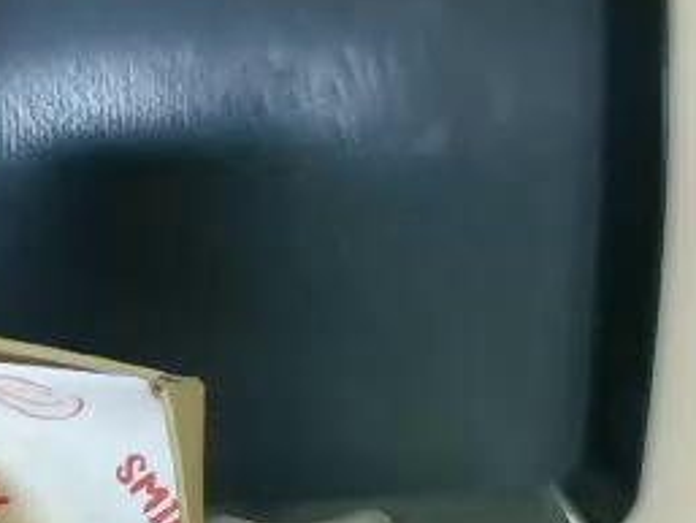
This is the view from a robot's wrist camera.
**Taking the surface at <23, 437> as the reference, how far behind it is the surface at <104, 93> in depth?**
Approx. 22.3 centimeters.

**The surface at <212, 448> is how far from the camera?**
Approx. 39.3 centimeters.

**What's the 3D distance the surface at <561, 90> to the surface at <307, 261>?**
Approx. 12.1 centimeters.

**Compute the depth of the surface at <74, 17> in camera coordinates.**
Approx. 35.0 centimeters.

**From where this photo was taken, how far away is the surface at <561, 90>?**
Approx. 38.1 centimeters.

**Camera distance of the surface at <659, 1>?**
Approx. 35.6 centimeters.

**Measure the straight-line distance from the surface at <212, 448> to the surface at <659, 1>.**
Approx. 25.1 centimeters.

